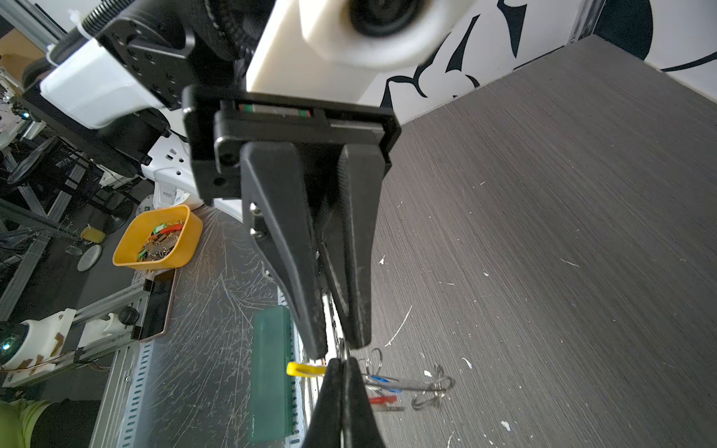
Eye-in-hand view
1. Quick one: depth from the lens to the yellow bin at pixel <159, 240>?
About 0.738 m.
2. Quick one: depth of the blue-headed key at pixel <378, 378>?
About 0.386 m.
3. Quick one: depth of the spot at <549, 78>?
About 0.558 m.
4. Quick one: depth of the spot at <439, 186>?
About 0.525 m.
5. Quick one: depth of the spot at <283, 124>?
About 0.103 m.
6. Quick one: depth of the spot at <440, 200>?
About 0.508 m.
